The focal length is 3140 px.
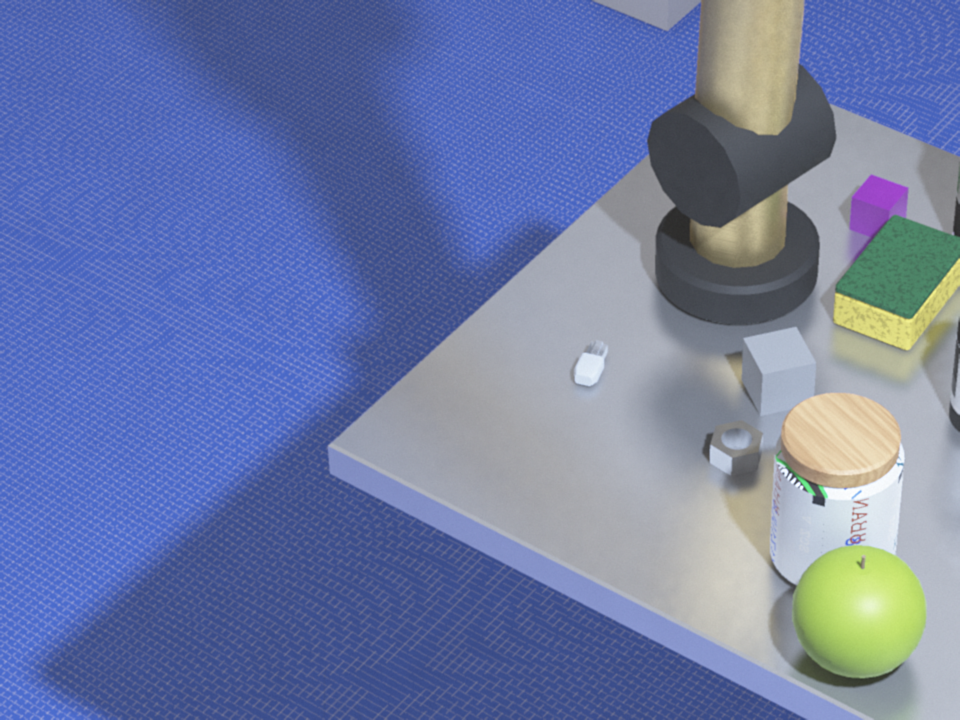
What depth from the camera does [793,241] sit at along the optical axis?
219.5 centimetres

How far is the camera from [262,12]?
359.5 centimetres

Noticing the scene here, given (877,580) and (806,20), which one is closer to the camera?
(877,580)

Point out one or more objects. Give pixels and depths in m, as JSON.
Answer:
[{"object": "jar", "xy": [834, 480], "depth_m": 1.921}, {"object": "cube", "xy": [778, 370], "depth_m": 2.093}]

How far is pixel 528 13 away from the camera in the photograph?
3.581 m

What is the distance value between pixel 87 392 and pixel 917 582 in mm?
1381

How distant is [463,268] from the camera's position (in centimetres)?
325.4

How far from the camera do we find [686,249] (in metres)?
2.192

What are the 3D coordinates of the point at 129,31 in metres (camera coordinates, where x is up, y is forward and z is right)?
(0.374, 3.574, -0.399)

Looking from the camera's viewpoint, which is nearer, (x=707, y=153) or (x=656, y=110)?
(x=707, y=153)

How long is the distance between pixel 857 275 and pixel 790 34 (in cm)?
20.1

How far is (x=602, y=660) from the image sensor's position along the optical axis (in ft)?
9.336

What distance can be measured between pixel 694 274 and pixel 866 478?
29.5 centimetres

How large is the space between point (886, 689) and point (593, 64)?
1.667 m

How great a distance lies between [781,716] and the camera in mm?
2791

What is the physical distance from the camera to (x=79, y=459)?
3056 mm

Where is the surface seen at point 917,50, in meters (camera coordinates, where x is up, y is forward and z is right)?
(0.346, 3.512, 0.489)

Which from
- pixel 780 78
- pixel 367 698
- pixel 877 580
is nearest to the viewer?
pixel 877 580
